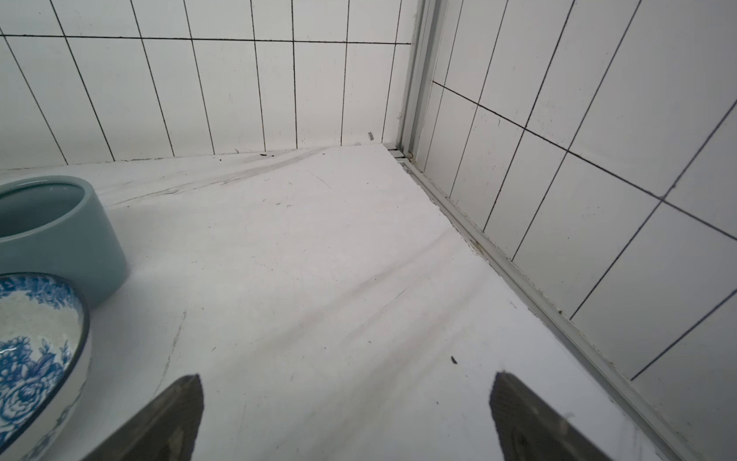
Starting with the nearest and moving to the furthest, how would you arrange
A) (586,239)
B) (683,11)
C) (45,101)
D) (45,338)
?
1. (45,338)
2. (683,11)
3. (586,239)
4. (45,101)

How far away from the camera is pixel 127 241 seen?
0.264m

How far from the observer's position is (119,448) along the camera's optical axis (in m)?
0.062

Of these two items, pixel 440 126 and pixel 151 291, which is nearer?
pixel 151 291

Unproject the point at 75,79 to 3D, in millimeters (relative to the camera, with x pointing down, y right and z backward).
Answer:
(-177, -369, -341)

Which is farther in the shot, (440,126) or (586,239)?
(440,126)

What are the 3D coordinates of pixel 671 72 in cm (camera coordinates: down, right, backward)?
(-10.7, 21.8, -22.8)

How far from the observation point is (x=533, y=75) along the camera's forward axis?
0.326 meters

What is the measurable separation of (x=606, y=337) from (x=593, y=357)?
2.2 centimetres

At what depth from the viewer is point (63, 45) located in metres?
0.321

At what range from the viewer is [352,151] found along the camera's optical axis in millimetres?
483

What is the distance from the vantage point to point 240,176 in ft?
1.235

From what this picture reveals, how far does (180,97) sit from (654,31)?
1.654 feet

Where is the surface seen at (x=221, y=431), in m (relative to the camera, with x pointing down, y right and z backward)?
(0.103, -0.082, -0.161)

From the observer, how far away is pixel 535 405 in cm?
8.4

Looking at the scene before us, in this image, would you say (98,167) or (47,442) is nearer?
(47,442)

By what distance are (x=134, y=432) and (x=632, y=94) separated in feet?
1.163

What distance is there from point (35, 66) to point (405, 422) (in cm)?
52.9

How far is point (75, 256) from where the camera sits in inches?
7.90

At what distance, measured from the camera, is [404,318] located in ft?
0.775

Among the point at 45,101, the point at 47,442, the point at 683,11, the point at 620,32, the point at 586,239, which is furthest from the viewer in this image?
the point at 45,101

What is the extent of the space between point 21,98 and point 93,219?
0.283m

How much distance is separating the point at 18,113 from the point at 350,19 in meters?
0.448
